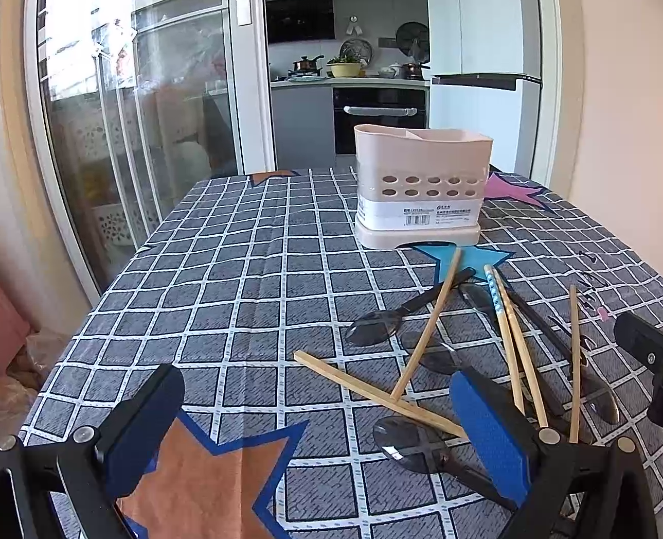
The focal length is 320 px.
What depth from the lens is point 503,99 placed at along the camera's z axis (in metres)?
0.68

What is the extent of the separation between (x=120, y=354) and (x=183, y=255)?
0.562 ft

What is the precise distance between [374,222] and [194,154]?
56.9 cm

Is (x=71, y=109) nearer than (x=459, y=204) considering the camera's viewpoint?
No

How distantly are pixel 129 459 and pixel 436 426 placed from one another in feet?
0.55

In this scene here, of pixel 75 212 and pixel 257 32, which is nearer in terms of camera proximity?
pixel 257 32

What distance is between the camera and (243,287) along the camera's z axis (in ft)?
0.99

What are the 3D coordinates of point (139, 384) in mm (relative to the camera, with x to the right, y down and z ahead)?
(-145, 87, 198)

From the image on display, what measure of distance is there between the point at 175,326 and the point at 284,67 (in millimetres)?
2386

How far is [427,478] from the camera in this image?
143 mm

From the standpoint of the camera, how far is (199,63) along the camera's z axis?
0.54m

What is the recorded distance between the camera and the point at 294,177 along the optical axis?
60.7 centimetres

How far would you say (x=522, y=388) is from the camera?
0.613ft

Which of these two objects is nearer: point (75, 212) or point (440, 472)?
point (440, 472)

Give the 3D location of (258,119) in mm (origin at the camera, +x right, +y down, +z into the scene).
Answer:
(-145, -305, 582)

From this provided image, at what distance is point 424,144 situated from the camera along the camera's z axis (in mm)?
292

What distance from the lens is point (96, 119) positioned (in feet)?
1.94

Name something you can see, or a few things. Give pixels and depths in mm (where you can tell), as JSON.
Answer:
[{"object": "spoon", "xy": [374, 323], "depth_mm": 255}, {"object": "chopsticks", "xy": [435, 317], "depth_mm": 241}, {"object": "table", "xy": [250, 284], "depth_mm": 304}, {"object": "pale pink utensil holder", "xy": [421, 187], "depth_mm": 321}, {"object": "glass sliding door", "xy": [132, 130]}]
